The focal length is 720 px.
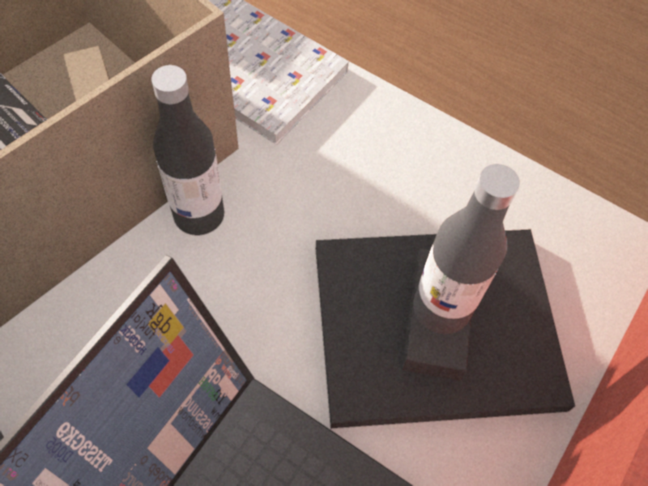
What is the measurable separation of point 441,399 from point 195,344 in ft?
0.83

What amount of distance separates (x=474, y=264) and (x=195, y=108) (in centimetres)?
34.9

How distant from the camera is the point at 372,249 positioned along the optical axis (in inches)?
31.39

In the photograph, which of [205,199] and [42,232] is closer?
[42,232]

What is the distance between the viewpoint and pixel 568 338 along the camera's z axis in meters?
0.78

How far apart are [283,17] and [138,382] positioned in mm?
1410

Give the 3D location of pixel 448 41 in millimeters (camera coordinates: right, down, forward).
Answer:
(313, -507, 1808)

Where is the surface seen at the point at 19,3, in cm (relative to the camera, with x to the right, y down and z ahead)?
(-36.9, -29.0, 87.0)

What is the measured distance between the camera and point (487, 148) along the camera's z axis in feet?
2.95

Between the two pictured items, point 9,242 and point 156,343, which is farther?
point 9,242

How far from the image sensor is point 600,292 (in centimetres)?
80.8

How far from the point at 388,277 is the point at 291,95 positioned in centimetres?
27.5

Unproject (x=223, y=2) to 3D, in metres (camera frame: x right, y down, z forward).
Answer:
(-0.136, -0.327, 0.975)

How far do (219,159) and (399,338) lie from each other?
12.21 inches

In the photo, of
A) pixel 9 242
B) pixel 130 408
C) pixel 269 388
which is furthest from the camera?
pixel 269 388

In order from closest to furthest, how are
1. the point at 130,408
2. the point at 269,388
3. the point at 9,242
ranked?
the point at 130,408 → the point at 9,242 → the point at 269,388

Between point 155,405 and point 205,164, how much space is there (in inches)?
9.45

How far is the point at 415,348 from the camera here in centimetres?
71.0

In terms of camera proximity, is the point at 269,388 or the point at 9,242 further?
the point at 269,388

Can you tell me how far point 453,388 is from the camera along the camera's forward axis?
28.52 inches

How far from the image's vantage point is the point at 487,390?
2.377 feet

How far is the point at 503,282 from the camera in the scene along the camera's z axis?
0.78 m

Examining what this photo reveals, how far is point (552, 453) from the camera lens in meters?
0.72
